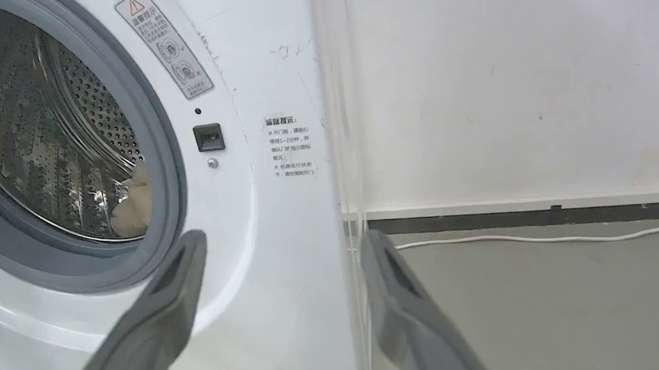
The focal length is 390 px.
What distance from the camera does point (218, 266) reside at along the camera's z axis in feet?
1.202

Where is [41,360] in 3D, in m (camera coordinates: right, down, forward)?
(-0.385, 0.234, 0.452)

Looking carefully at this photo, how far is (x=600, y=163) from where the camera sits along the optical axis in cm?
83.3

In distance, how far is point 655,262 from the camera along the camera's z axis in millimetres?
778

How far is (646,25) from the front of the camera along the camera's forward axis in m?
0.720

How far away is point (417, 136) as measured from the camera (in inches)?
32.79

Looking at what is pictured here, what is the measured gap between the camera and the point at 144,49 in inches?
10.86

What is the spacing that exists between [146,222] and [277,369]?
12.48 inches

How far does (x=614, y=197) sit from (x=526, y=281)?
26.3cm

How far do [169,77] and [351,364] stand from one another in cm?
31.8

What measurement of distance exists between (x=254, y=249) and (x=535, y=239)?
0.732 metres

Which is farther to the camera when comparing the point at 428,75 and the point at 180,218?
the point at 428,75

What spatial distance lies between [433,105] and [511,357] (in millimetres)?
465

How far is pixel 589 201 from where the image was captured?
0.857 metres

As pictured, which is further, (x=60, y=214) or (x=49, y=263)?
(x=60, y=214)

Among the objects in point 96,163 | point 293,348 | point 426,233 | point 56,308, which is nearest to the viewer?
point 293,348

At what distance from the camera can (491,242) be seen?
0.884 metres

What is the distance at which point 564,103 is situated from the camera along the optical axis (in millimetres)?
785

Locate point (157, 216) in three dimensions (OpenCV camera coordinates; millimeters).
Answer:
(-159, 28, 342)

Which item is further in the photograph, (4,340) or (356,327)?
(4,340)

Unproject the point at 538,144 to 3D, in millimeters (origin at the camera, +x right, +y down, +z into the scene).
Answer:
(401, -76, 824)

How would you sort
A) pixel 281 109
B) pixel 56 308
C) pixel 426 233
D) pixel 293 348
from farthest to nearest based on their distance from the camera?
1. pixel 426 233
2. pixel 56 308
3. pixel 293 348
4. pixel 281 109

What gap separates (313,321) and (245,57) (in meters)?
0.243
